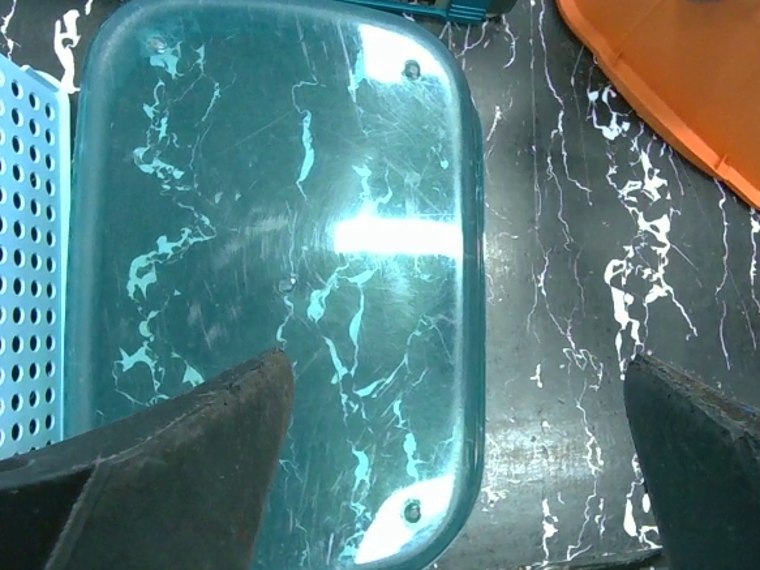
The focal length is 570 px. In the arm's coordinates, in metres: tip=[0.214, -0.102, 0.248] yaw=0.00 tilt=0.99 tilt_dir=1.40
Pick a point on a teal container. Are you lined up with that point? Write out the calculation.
Teal container: pixel (278, 219)
Where the gripper would land if lowered vertically: (370, 354)
Gap right in the image ≈ -0.061 m
Gap up in the image ≈ 0.088 m
Image right, in the arm's axes = (cos(yaw), sin(yaw)) = (cos(0.00), sin(0.00)) = (1.000, 0.000)
Image up, in the arm's axes = (-sin(yaw), cos(yaw)) = (0.000, 1.000)
Move = gap right × image right + gap up × image up = -0.061 × (1.000, 0.000) + 0.088 × (0.000, 1.000) = (-0.061, 0.088) m
Target = tip + move = (0.214, -0.102) + (-0.061, 0.088) = (0.153, -0.014) m
Distance to move = √((-0.061)² + 0.088²) = 0.107 m
Lined up (within 0.02 m)? 0.107 ≥ 0.02, so no
